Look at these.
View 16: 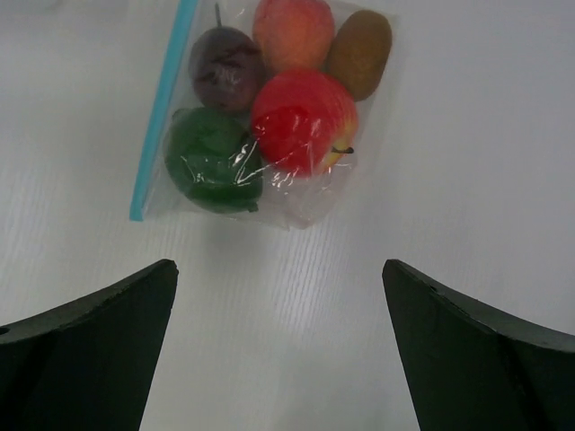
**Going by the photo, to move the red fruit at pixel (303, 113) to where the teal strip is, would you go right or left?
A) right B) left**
B)

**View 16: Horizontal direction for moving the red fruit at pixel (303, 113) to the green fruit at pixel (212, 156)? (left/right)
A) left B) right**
A)

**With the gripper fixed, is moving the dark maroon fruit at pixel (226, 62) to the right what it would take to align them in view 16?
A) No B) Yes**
B)

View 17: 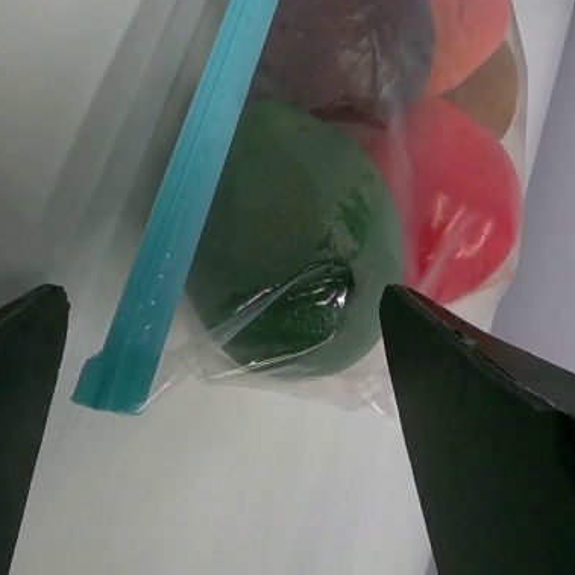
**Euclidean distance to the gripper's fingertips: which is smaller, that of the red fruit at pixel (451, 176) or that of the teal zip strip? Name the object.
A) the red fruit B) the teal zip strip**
B)

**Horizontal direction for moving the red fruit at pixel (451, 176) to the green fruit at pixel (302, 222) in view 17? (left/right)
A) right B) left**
B)

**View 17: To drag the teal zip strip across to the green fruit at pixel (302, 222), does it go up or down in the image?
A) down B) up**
B)

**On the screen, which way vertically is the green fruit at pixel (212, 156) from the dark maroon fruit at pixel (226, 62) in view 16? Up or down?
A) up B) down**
B)

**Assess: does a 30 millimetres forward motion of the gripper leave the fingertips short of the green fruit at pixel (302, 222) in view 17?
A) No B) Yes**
A)

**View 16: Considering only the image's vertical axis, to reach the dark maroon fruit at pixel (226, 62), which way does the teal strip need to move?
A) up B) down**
A)

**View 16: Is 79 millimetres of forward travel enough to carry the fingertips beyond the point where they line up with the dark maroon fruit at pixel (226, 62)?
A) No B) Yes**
A)

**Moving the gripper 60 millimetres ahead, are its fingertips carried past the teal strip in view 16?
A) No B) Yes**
A)

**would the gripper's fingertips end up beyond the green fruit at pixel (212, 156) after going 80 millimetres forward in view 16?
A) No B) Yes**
A)

